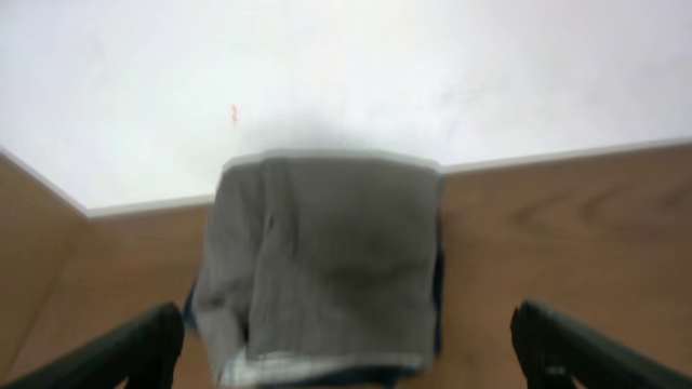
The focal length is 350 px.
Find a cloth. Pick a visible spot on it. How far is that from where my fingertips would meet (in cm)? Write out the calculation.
Where the fingertips would meet: pixel (345, 319), depth: about 9.5 cm
Cloth: pixel (314, 290), depth: about 38.3 cm
Ahead = object depth - fingertip depth = 38.3 - 9.5 = 28.8 cm
Right of the fingertips: about -3.7 cm
Down from the fingertips: about 7.0 cm
Distance = sqrt(ahead^2 + right^2 + down^2) = sqrt(28.8^2 + (-3.7)^2 + 7.0^2) = 29.9 cm
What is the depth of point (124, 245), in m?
0.581
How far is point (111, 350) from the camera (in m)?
0.067
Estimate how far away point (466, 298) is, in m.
0.442
